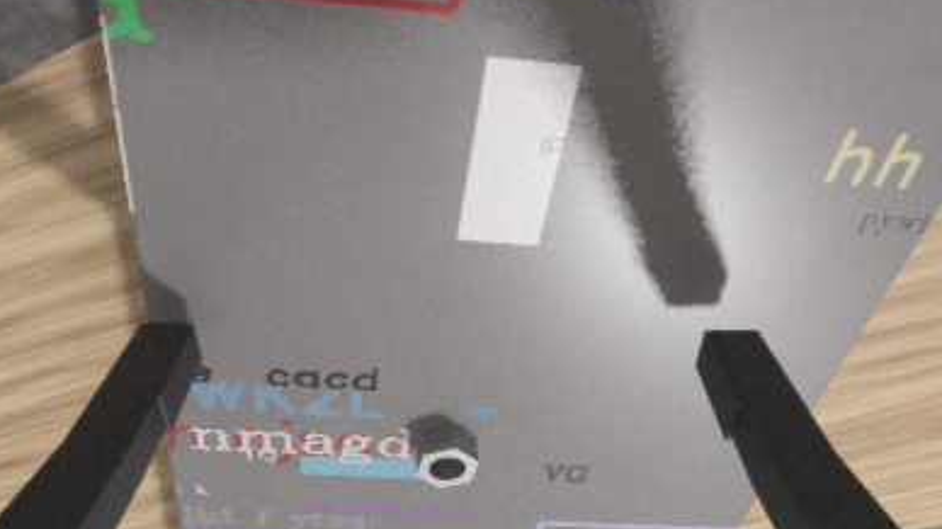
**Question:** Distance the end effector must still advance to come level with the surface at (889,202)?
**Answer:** 1cm.

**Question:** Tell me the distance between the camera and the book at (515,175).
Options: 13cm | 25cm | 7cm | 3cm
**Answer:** 13cm

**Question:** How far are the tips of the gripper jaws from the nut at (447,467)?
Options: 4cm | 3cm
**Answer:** 4cm

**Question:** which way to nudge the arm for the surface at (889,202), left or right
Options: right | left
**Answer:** right

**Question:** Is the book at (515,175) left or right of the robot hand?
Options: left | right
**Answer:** right

